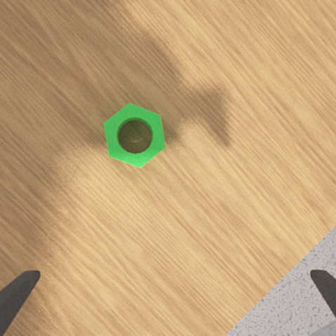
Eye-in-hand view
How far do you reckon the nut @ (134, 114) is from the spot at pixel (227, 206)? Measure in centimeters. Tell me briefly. Straight line: 9.9 centimeters.
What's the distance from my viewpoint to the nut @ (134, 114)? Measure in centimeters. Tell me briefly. About 23.6 centimeters from the camera.
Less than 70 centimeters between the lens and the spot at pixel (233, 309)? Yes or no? yes
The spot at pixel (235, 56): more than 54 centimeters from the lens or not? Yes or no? no
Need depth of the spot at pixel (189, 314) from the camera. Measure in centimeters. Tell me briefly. 26.7 centimeters, roughly.
